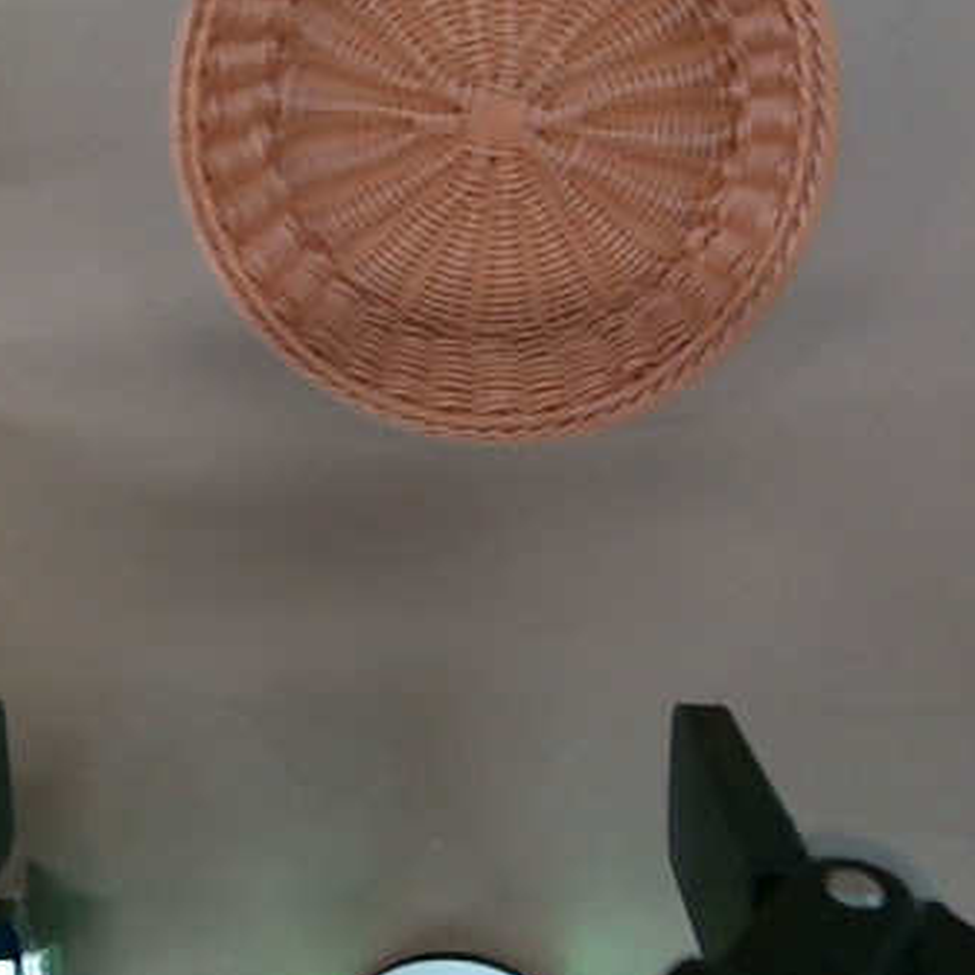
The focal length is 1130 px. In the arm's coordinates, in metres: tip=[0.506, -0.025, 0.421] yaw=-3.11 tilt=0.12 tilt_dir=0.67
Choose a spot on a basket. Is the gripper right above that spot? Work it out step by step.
Basket: pixel (502, 106)
Where the gripper would land: (483, 270)
Offset right in the image ≈ 0.009 m
Offset up in the image ≈ 0.080 m
Image right, in the arm's axes = (cos(yaw), sin(yaw)) = (cos(-3.11), sin(-3.11)) = (-1.000, -0.032)
Image up, in the arm's axes = (-sin(yaw), cos(yaw)) = (0.032, -1.000)
Move = offset right × image right + offset up × image up = 0.009 × (-1.000, -0.032) + 0.080 × (0.032, -1.000) = (-0.006, -0.080) m
Goal = tip + move = (0.506, -0.025) + (-0.006, -0.080) = (0.500, -0.105) m
Distance to move = √((-0.006)² + (-0.080)²) = 0.080 m
Lined up (within 0.02 m)? 0.080 ≥ 0.02, so no
